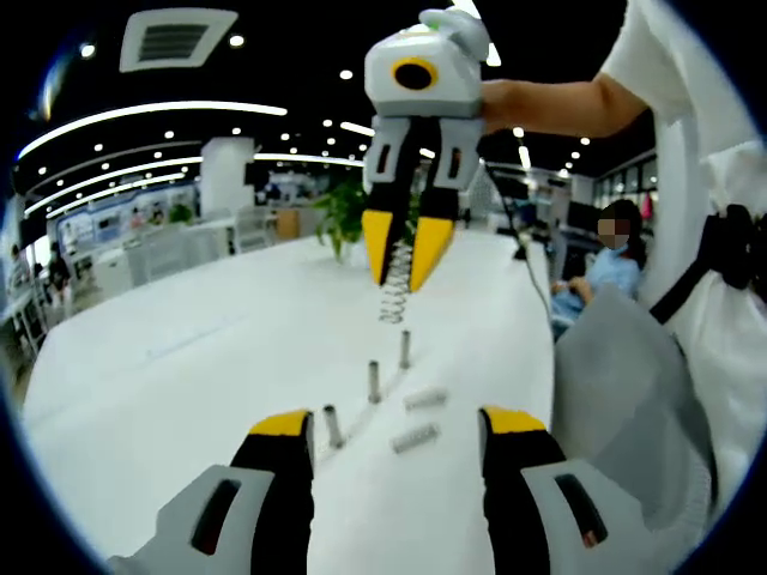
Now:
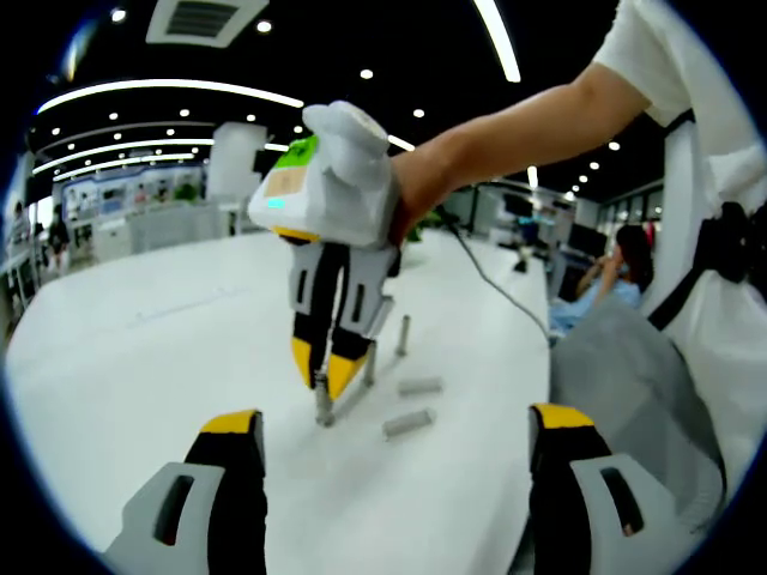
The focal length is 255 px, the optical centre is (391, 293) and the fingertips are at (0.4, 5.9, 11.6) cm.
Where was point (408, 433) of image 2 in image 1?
[415, 447]
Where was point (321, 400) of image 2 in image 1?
[332, 424]
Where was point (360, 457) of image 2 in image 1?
[371, 474]
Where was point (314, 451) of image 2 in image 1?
[329, 472]
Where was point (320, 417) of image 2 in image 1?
[332, 440]
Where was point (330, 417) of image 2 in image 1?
[341, 438]
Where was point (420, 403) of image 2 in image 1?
[425, 416]
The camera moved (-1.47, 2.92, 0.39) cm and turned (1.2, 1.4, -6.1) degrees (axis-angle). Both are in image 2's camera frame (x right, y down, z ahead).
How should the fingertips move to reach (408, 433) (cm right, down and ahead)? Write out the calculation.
Match in image 1: (415, 447)
Lens distortion: too large to triangulate
Depth by eye ≈ 22.0 cm
Right of the camera ≈ 1.7 cm
Down from the camera ≈ 13.6 cm
From the fingertips = (right, down, depth) - fingertips = (1.7, 13.6, 22.0) - (0.4, 5.9, 11.6) = (1.3, 7.7, 10.4) cm
If I closed now, would that point be between the fingertips? no
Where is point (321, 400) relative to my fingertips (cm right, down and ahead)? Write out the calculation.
Match in image 1: (332, 424)
Lens distortion: too large to triangulate
Depth by eye ≈ 20.1 cm
Right of the camera ≈ -6.0 cm
Down from the camera ≈ 9.3 cm
From the fingertips = (right, down, depth) - fingertips = (-6.0, 9.3, 20.1) - (0.4, 5.9, 11.6) = (-6.4, 3.4, 8.5) cm
If I closed now, would that point be between the fingertips? no
